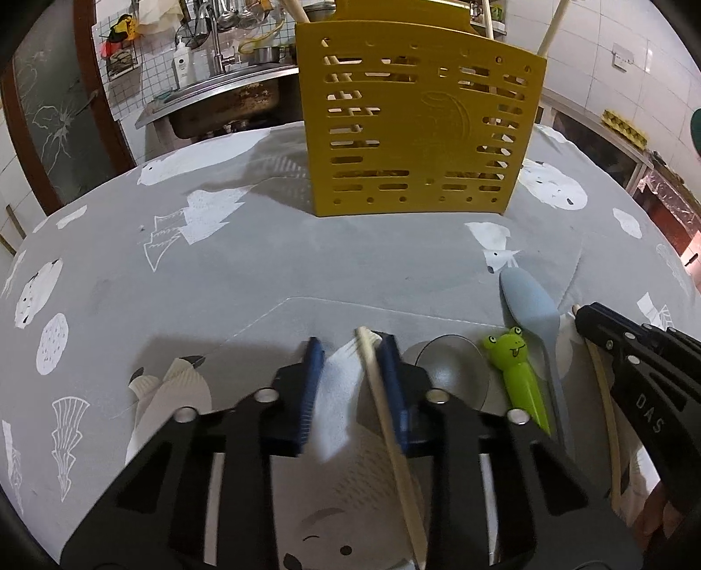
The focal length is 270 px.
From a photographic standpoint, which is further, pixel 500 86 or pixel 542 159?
pixel 542 159

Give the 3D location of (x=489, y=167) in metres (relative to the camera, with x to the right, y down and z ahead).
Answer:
(0.096, -0.081, 0.157)

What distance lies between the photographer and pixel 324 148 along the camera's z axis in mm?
146

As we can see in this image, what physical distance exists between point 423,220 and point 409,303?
71 mm

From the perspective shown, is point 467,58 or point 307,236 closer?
point 467,58

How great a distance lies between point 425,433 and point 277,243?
14.0 centimetres

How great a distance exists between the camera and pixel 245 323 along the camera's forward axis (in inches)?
5.30

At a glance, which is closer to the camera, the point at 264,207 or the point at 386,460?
the point at 386,460

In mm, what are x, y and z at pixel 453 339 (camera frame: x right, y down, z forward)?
(46, 25, 115)

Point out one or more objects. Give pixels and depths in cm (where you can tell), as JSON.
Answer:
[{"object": "yellow slotted utensil holder", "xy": [421, 122], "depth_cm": 13.3}, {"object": "counter", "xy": [307, 263], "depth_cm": 15.8}, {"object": "pale chopstick", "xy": [382, 404]}]

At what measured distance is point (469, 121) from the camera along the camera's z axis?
0.131 meters

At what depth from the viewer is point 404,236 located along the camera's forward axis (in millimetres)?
171

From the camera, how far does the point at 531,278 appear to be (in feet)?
0.478

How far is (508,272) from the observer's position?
0.489 feet

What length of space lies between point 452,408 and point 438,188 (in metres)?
0.146

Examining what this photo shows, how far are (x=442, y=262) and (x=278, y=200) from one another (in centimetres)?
12.9

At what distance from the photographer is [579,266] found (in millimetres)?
152

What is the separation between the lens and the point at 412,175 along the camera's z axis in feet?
0.534
